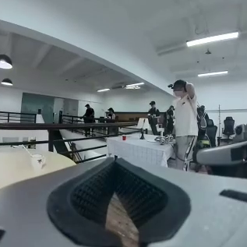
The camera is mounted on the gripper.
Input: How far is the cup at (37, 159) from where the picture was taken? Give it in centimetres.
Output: 69.2 centimetres.
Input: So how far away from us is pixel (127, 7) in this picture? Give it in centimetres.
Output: 196.4 centimetres.
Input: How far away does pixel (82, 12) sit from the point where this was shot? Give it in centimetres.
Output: 144.6 centimetres.
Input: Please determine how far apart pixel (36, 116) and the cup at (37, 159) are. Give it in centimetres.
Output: 699.1 centimetres.
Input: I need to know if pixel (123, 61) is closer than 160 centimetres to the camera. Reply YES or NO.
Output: NO.
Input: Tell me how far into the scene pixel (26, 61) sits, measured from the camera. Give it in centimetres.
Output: 424.0 centimetres.
